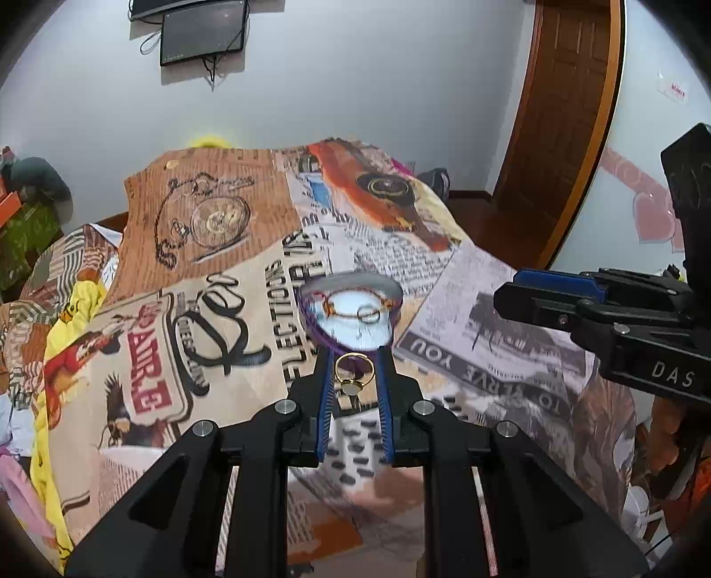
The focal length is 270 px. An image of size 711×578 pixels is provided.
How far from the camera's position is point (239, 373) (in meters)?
0.21

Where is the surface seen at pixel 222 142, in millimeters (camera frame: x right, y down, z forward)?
(-669, -725, 1115)

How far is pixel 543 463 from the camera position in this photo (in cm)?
4.8

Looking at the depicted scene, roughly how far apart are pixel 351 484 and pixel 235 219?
19.51 inches

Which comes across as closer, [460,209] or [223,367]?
[223,367]

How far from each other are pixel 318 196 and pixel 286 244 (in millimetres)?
233

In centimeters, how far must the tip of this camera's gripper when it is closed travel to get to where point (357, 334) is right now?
10.5

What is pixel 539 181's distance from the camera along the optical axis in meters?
1.53

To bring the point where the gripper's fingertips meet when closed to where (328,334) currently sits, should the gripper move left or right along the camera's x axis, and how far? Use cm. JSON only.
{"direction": "left", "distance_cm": 2.3}

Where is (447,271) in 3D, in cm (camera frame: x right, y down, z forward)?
(12.0, -2.0, 34.7)

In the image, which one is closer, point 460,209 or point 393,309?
point 393,309

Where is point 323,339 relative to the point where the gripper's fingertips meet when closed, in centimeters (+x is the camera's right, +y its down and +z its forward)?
(-2.7, 0.9, 9.5)

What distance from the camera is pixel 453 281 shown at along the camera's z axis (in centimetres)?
33.3

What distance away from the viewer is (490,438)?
64 mm

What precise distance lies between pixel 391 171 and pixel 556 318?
0.70 meters

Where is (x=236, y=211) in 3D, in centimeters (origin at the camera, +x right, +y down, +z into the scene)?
(-24.3, -15.2, 50.4)

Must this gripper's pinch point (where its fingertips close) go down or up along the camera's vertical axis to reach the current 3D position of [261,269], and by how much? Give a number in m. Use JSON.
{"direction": "up", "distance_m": 0.057}

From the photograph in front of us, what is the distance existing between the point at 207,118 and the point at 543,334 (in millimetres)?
1471

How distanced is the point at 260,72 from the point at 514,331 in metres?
1.41

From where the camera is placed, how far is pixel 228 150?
665 mm

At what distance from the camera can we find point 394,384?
0.09 meters

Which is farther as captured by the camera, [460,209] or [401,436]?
[460,209]

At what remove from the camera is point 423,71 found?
1202mm

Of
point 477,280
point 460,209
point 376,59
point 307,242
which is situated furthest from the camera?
point 460,209

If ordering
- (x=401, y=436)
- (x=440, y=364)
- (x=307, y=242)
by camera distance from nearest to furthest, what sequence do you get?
(x=401, y=436), (x=440, y=364), (x=307, y=242)

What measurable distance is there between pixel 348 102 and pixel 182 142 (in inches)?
34.84

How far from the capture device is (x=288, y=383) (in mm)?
205
